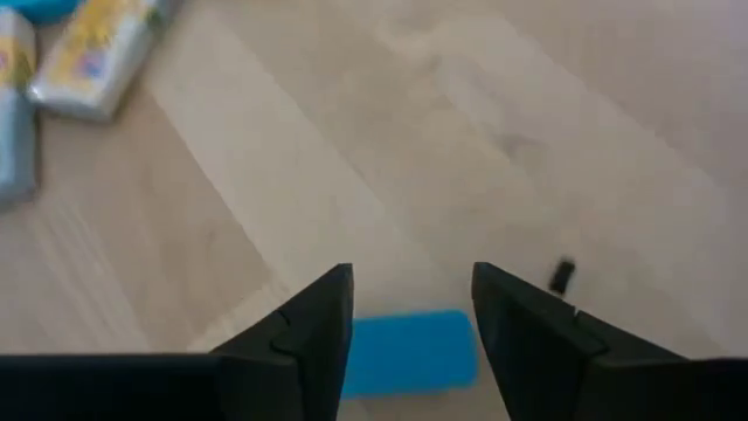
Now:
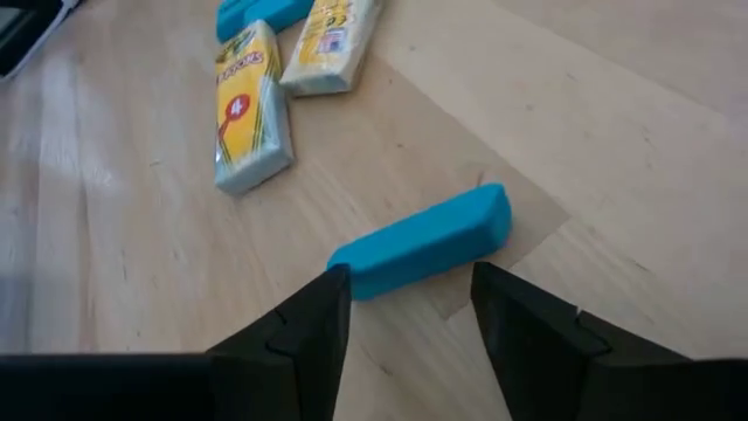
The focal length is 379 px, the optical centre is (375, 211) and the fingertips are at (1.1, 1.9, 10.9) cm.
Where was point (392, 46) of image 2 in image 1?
[161, 79]
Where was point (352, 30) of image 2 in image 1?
[114, 60]
